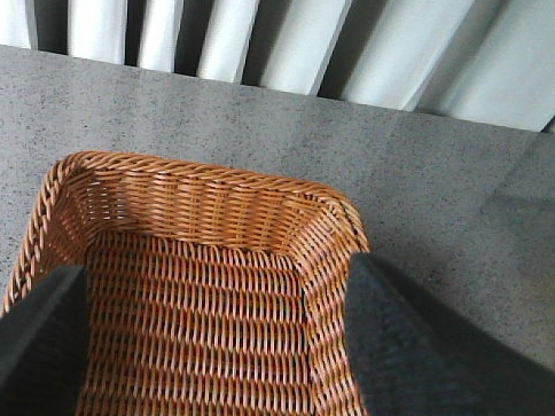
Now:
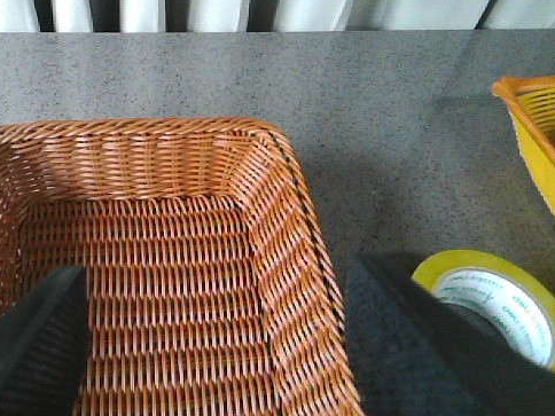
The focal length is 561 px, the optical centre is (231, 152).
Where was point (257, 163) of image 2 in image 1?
[322, 230]
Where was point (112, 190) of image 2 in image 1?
[178, 231]
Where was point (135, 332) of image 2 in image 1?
[185, 378]
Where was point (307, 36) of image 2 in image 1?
[376, 110]
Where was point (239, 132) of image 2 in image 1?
[310, 196]
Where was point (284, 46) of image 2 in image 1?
[353, 117]
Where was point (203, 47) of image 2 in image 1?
[275, 105]
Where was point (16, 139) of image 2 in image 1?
[101, 166]
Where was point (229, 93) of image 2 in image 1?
[296, 154]
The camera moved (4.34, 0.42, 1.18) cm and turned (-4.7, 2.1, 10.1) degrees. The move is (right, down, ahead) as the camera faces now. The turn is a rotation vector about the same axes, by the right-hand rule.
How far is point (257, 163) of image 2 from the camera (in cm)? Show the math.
In image 1: (322, 230)
Lens distortion: small
Corrected for the turn = (322, 230) rotated by (4.7, -2.1, -10.1) degrees = (309, 168)
Parallax in x = 309 − 257 = 52 px
Pixels from centre = 309 − 231 = 78 px
Depth = (focal length × move right − pixels from centre × move ahead) / parallax = (561 × 4.34 − 78 × 1.18) / 52 = (2434.74 − 92.04) / 52 = 2342.7 / 52 = 45.1 cm
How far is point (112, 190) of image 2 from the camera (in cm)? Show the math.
In image 1: (178, 231)
Lens distortion: small
Corrected for the turn = (178, 231) rotated by (4.7, -2.1, -10.1) degrees = (168, 195)
Parallax in x = 168 − 112 = 56 px
Pixels from centre = 168 − 231 = -63 px
Depth = (focal length × move right − pixels from centre × move ahead) / parallax = (561 × 4.34 − (-63) × 1.18) / 56 = (2434.74 − (-74.34)) / 56 = 2509.08 / 56 = 44.8 cm
